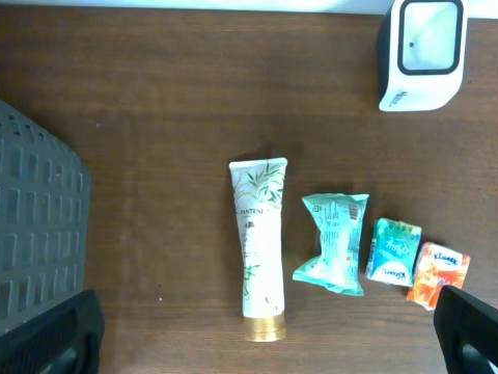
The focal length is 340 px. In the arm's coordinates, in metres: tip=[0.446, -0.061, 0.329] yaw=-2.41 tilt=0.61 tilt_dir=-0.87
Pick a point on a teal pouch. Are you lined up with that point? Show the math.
Teal pouch: at (329, 270)
Going straight down, the gripper lands at: (264, 255)
Offset right in the picture ≈ 0.074 m
Offset up in the picture ≈ -0.017 m
Picture right, in the arm's axes = (cos(yaw), sin(yaw)) = (cos(-2.41), sin(-2.41)) = (-0.744, -0.668)
Picture up, in the arm's axes = (-sin(yaw), cos(yaw)) = (0.668, -0.744)
Move = offset right · picture right + offset up · picture up = 0.074 · (-0.744, -0.668) + (-0.017) · (0.668, -0.744) = (-0.066, -0.037) m
Target = tip + move = (0.446, -0.061) + (-0.066, -0.037) = (0.380, -0.098) m
Distance to move = √((-0.066)² + (-0.037)²) = 0.076 m
Lined up (within 0.02 m)? 0.076 ≥ 0.02, so no
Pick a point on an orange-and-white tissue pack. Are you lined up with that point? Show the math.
Orange-and-white tissue pack: at (442, 264)
Going straight down, the gripper lands at: (264, 255)
Offset right in the picture ≈ 0.218 m
Offset up in the picture ≈ -0.010 m
Picture right, in the arm's axes = (cos(yaw), sin(yaw)) = (cos(-2.41), sin(-2.41)) = (-0.744, -0.668)
Picture up, in the arm's axes = (-sin(yaw), cos(yaw)) = (0.668, -0.744)
Move = offset right · picture right + offset up · picture up = 0.218 · (-0.744, -0.668) + (-0.010) · (0.668, -0.744) = (-0.169, -0.138) m
Target = tip + move = (0.446, -0.061) + (-0.169, -0.138) = (0.277, -0.199) m
Distance to move = √((-0.169)² + (-0.138)²) = 0.218 m
Lined up (within 0.02 m)? 0.218 ≥ 0.02, so no
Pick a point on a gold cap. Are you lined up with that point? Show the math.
Gold cap: at (265, 328)
Going straight down, the gripper lands at: (264, 255)
Offset right in the picture ≈ 0.002 m
Offset up in the picture ≈ -0.082 m
Picture right, in the arm's axes = (cos(yaw), sin(yaw)) = (cos(-2.41), sin(-2.41)) = (-0.744, -0.668)
Picture up, in the arm's axes = (-sin(yaw), cos(yaw)) = (0.668, -0.744)
Move = offset right · picture right + offset up · picture up = 0.002 · (-0.744, -0.668) + (-0.082) · (0.668, -0.744) = (-0.056, 0.060) m
Target = tip + move = (0.446, -0.061) + (-0.056, 0.060) = (0.390, -0.001) m
Distance to move = √((-0.056)² + 0.060²) = 0.082 m
Lined up (within 0.02 m)? 0.082 ≥ 0.02, so no
